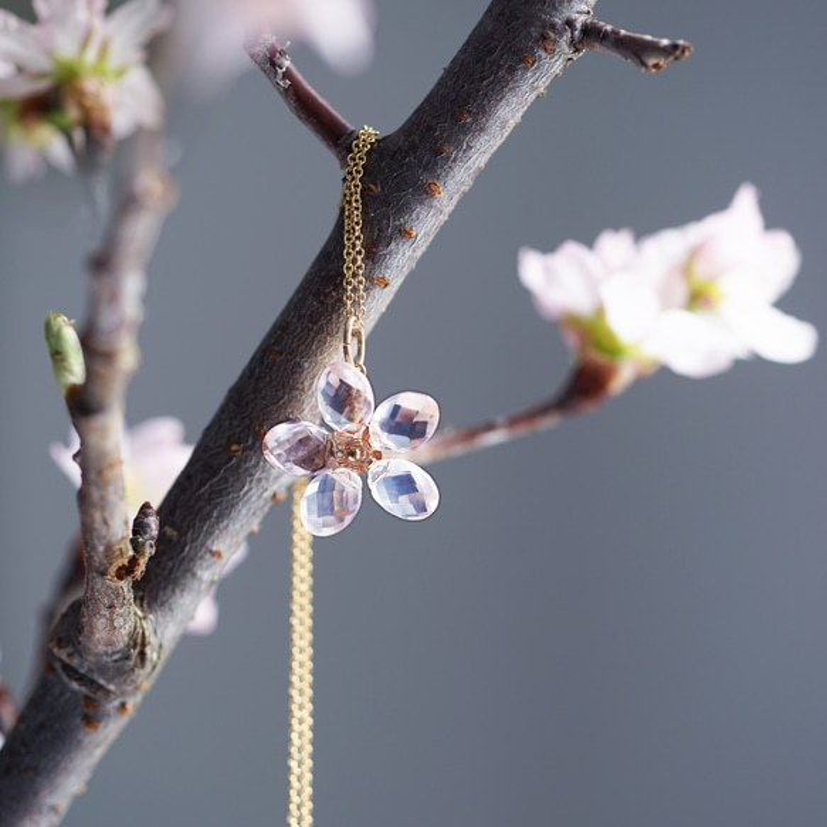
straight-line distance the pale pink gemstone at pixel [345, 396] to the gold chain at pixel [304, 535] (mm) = 25
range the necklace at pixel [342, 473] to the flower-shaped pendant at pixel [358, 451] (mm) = 3
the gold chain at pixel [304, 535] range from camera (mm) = 171
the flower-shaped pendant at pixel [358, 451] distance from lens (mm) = 160
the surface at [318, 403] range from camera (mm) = 156
